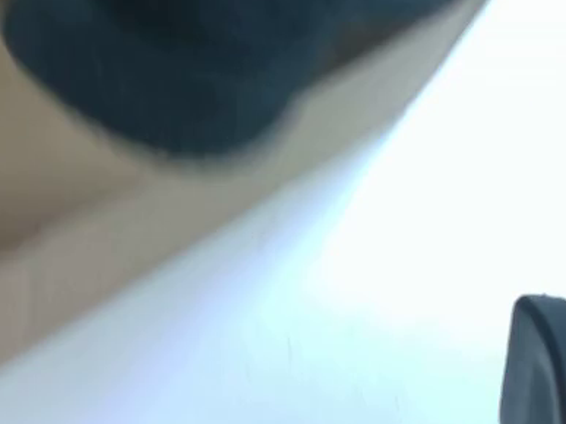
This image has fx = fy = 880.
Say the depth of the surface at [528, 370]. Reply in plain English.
The surface at [528, 370] sits 10.5 cm from the camera.
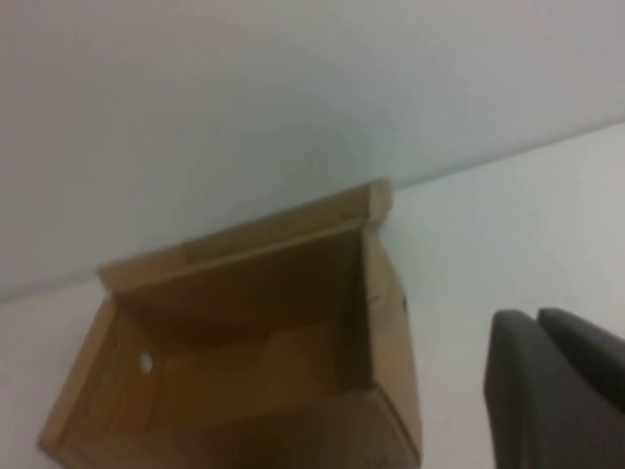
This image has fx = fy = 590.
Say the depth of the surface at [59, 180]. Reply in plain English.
The surface at [59, 180] sits 84.7 cm from the camera.
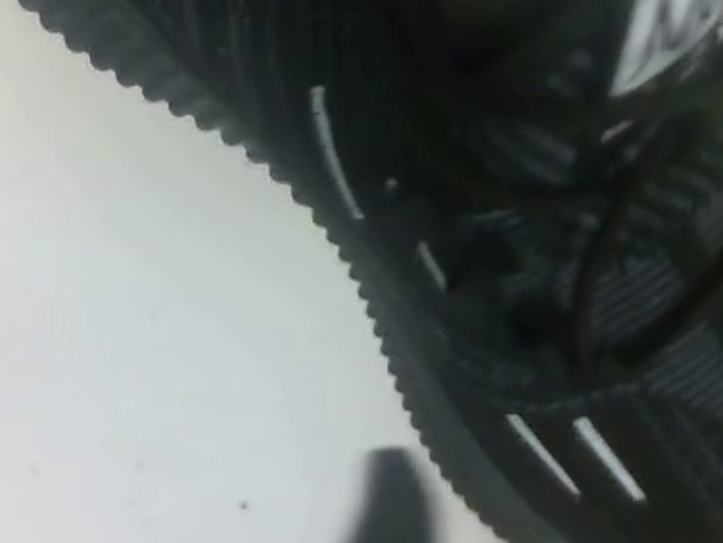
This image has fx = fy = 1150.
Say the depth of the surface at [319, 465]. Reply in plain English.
The surface at [319, 465] sits 48.2 cm from the camera.
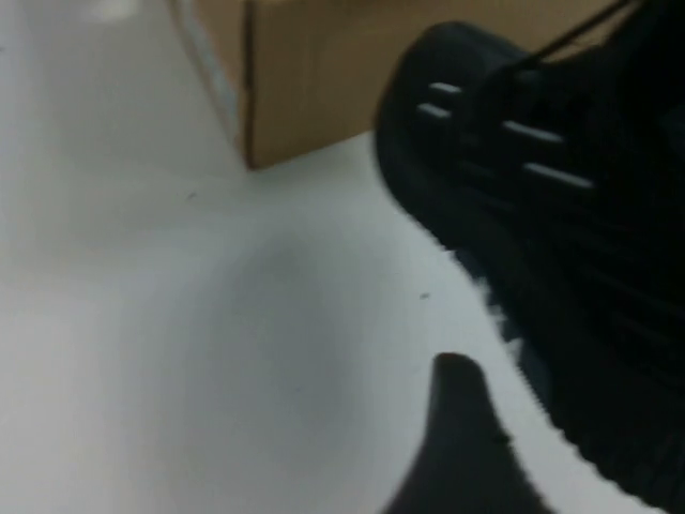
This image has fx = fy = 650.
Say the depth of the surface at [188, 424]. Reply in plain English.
The surface at [188, 424] sits 34.3 cm from the camera.
